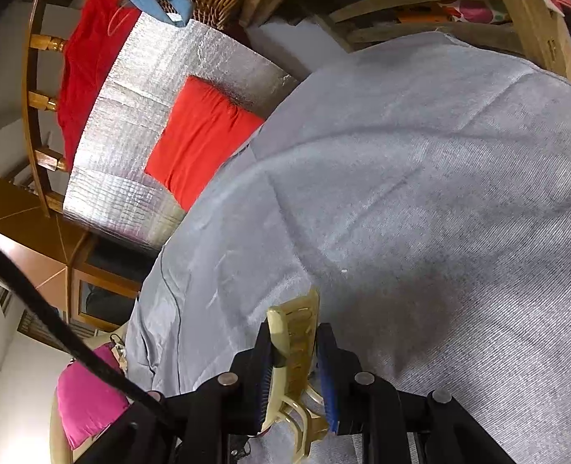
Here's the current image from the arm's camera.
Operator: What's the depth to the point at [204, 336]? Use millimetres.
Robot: about 403 millimetres
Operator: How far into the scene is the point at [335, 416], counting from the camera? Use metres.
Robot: about 0.06 metres
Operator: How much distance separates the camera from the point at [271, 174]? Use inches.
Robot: about 16 inches
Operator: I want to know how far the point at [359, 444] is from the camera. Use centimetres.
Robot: about 12 centimetres
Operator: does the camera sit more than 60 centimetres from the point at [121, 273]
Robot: yes
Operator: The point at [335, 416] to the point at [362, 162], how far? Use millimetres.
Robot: about 238 millimetres
